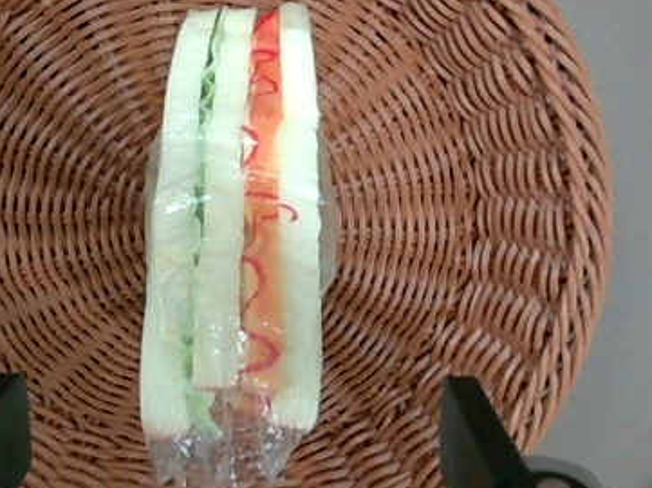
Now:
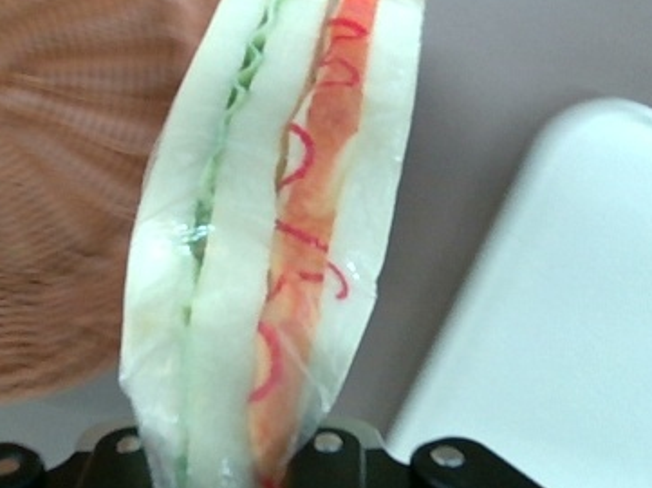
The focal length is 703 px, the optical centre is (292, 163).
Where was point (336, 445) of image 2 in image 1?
on the gripper
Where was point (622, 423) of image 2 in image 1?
out of view
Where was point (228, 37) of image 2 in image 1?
moved
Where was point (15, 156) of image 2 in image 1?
hidden
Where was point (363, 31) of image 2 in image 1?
moved
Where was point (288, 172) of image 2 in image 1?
moved
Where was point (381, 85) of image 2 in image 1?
moved
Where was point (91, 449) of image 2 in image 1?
on the gripper
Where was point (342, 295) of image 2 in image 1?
moved
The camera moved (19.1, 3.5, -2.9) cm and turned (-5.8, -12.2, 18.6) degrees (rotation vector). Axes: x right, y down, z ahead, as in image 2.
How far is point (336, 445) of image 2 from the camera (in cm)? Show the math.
In image 1: it moves with the camera, so can't triangulate
Depth ~ 11.5 cm
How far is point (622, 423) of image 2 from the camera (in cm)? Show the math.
In image 1: out of view, so can't triangulate
Depth ~ 34.7 cm
